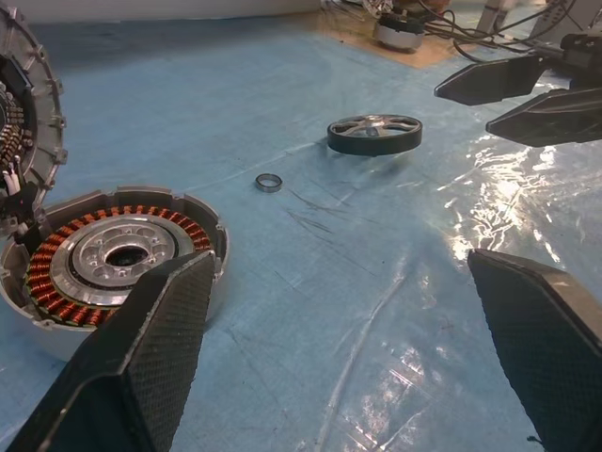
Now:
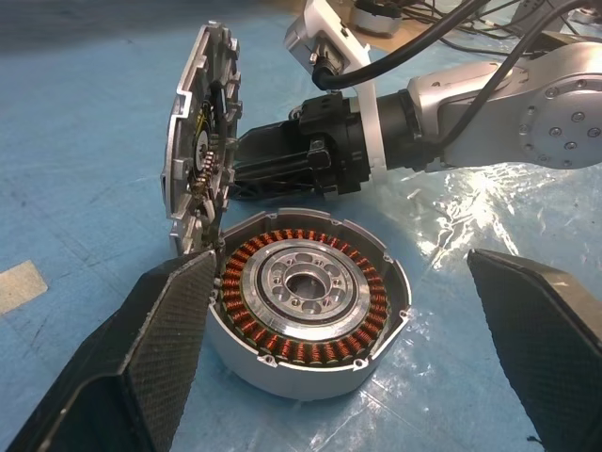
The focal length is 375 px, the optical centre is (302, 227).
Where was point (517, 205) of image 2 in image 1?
[555, 214]
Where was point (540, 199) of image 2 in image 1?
[577, 207]
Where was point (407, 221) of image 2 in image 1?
[448, 229]
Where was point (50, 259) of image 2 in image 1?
hidden
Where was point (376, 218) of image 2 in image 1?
[418, 226]
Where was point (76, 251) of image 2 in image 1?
hidden
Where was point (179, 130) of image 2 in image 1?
moved
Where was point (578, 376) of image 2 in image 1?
on the gripper
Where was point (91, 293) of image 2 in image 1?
hidden
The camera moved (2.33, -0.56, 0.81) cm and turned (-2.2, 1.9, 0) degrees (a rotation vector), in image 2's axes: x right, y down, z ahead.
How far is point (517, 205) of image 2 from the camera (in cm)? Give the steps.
Same point in image 1: (555, 214)
Lens distortion: small
Without the rotation = (555, 214) rotated by (2.2, -1.9, 0) degrees = (538, 200)
Disparity in x = 538 - 517 = 21 px
Pixels from centre = 538 - 302 = 236 px
Depth = (focal length × move right - pixels from centre × move ahead) / disparity = (375 × 2.33 - 236 × 0.81) / 21 = (873.75 - 191.16) / 21 = 682.59 / 21 = 32.5 cm
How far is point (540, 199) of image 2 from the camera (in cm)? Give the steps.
Same point in image 1: (577, 207)
Lens distortion: small
Without the rotation = (577, 207) rotated by (2.2, -1.9, 0) degrees = (559, 193)
Disparity in x = 559 - 540 = 19 px
Pixels from centre = 559 - 302 = 257 px
Depth = (focal length × move right - pixels from centre × move ahead) / disparity = (375 × 2.33 - 257 × 0.81) / 19 = (873.75 - 208.17) / 19 = 665.58 / 19 = 35.0 cm
